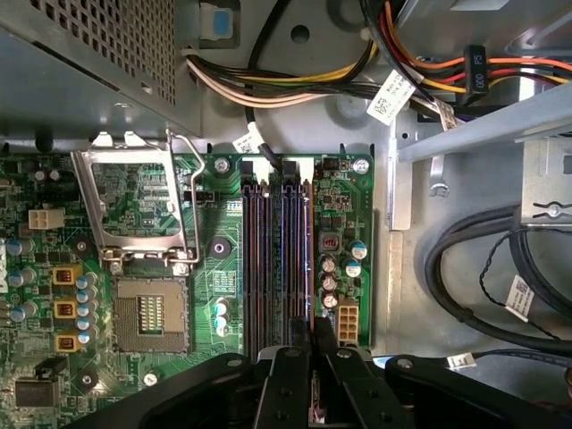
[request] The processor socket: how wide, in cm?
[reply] The width across the processor socket works out to 3.9 cm.
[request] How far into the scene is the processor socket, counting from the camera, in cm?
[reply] The processor socket sits 19.1 cm from the camera.
